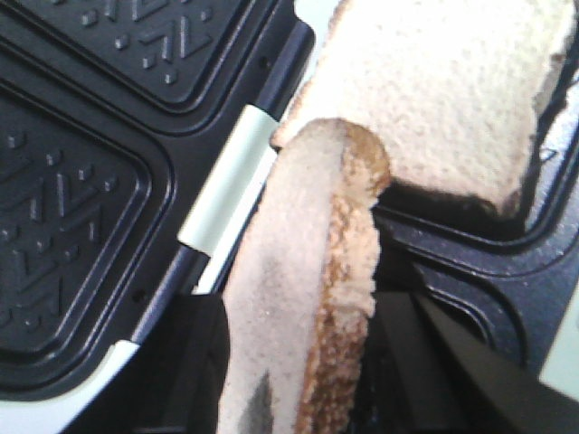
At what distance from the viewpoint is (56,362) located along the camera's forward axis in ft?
0.640

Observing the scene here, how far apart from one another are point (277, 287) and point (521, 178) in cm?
8.9

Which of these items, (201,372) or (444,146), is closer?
(201,372)

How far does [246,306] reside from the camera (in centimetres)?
14.1

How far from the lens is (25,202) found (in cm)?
17.8

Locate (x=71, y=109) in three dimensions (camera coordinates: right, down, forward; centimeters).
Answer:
(-8.6, -3.9, 17.9)

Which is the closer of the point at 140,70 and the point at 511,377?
the point at 511,377

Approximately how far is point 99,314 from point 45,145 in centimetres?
7.8

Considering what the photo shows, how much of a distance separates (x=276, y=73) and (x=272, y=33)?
0.018 meters

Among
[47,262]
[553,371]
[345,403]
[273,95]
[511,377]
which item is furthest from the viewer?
[273,95]

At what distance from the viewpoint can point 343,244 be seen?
0.339 ft

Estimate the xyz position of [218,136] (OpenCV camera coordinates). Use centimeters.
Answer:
(-3.2, -3.3, 21.1)

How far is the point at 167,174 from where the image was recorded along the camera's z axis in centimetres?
20.7

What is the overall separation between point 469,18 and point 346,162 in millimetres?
101

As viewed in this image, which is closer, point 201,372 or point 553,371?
point 201,372

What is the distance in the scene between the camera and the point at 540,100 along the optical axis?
0.156 meters

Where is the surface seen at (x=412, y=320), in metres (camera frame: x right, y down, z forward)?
(0.029, 0.026, 0.102)

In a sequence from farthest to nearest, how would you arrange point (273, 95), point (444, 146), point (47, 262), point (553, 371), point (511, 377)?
point (273, 95), point (47, 262), point (444, 146), point (553, 371), point (511, 377)

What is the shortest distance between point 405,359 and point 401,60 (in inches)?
5.08

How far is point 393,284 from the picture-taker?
6.56 inches

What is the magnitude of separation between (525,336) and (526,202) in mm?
44

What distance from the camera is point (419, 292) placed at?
0.527ft

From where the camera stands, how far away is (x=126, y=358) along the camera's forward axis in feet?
0.684
